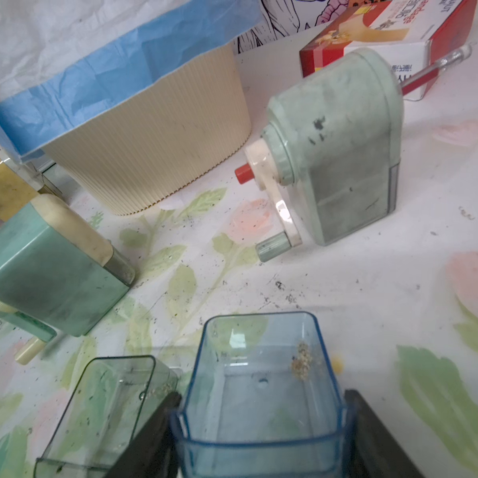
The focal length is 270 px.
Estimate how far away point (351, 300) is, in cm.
15.6
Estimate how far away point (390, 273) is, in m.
0.158
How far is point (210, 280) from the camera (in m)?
0.198
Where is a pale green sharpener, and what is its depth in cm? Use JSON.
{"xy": [326, 150], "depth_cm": 13.1}
